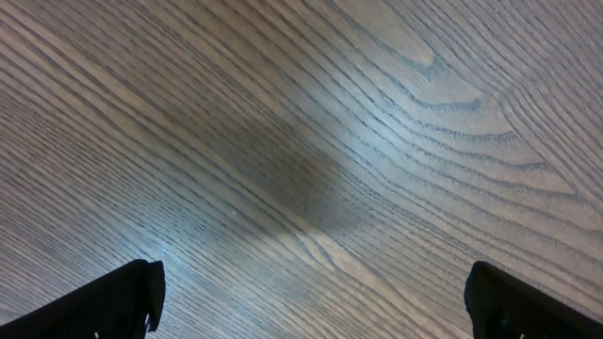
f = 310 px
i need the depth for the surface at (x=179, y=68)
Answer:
16.8 centimeters
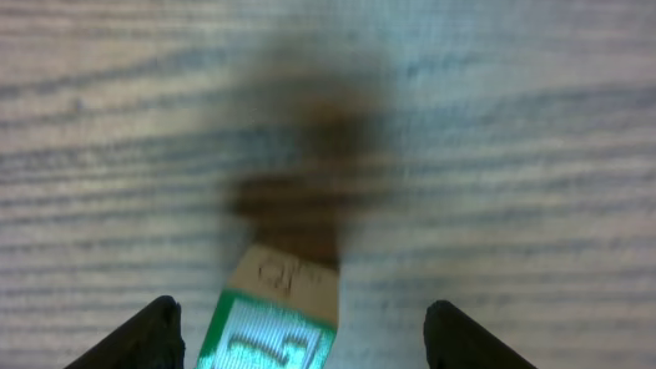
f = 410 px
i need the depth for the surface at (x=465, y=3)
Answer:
11.2 centimeters
